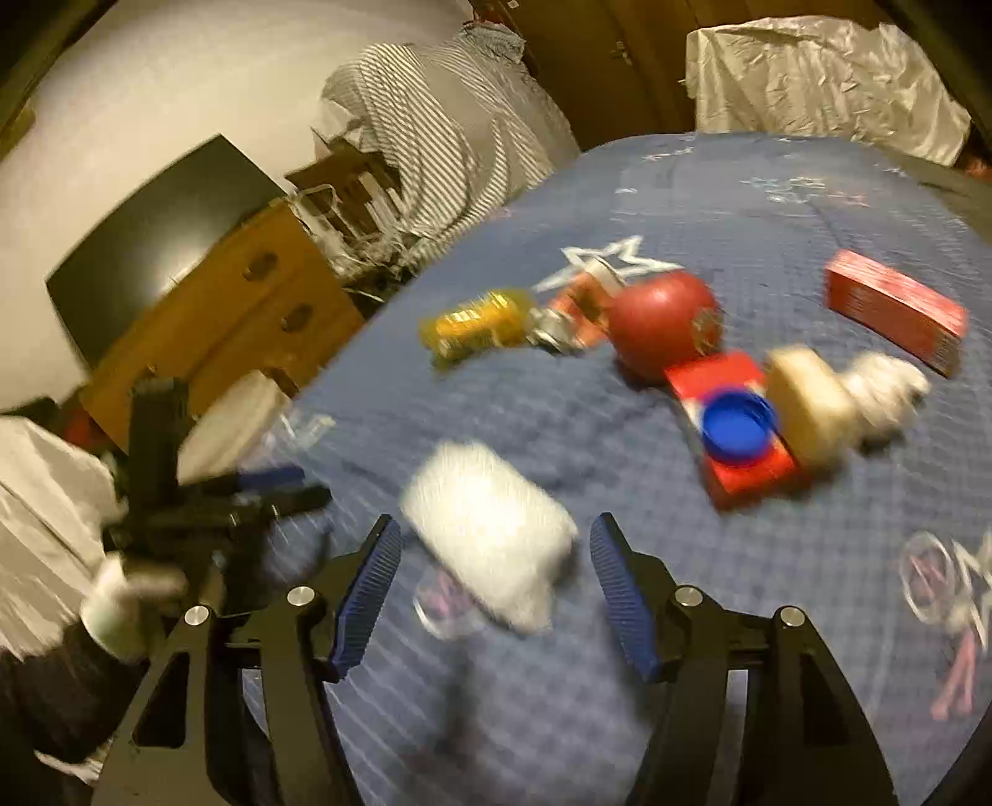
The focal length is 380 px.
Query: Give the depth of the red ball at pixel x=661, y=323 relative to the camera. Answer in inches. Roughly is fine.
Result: 8 in.
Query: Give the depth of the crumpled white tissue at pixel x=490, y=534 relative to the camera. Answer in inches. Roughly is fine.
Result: 6 in.
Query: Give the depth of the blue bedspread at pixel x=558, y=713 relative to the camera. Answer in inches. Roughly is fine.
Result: 5 in.
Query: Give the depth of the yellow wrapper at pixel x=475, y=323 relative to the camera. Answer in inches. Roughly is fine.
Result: 13 in.
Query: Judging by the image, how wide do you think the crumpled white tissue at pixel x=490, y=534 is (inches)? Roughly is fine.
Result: 2 in.
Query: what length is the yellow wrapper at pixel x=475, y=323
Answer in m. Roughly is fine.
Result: 0.11 m.
